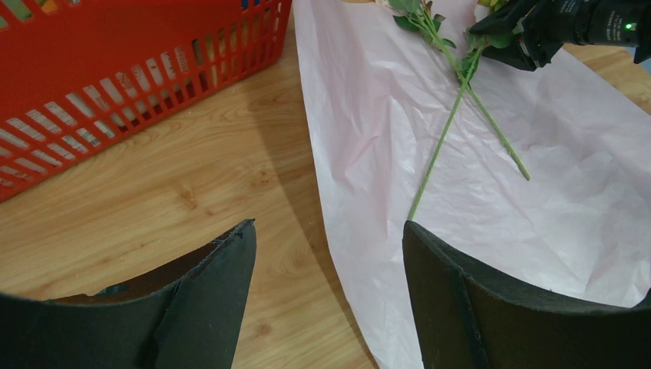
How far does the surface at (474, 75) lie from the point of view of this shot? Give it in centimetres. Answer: Depth: 51.5 centimetres.
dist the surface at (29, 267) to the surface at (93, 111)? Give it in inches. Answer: The distance is about 6.7 inches.
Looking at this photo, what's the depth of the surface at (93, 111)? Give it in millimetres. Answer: The camera is 327 millimetres from the surface at (93, 111).
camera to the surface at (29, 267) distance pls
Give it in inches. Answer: 13.1 inches or so.
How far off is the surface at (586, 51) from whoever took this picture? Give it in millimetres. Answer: Roughly 574 millimetres from the viewpoint.
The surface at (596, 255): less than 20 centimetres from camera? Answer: no
